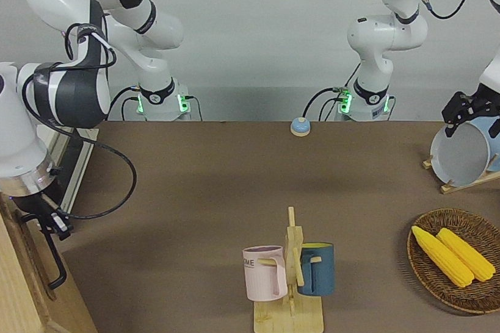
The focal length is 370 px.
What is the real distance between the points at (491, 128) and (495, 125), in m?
0.012
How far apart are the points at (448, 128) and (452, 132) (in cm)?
1.2
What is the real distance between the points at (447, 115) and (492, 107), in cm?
7.6
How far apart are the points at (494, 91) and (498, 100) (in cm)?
1.9
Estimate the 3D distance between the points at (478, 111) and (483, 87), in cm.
4.9
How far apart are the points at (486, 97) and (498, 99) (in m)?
0.019
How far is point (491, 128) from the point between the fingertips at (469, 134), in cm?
4.5
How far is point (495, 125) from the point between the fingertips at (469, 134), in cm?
4.9
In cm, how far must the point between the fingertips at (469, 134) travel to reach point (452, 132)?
5.2
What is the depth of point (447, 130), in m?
0.753
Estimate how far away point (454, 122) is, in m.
0.727
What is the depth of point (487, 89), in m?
0.656
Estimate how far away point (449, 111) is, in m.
0.727
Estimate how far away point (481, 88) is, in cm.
67.1
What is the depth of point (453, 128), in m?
0.742
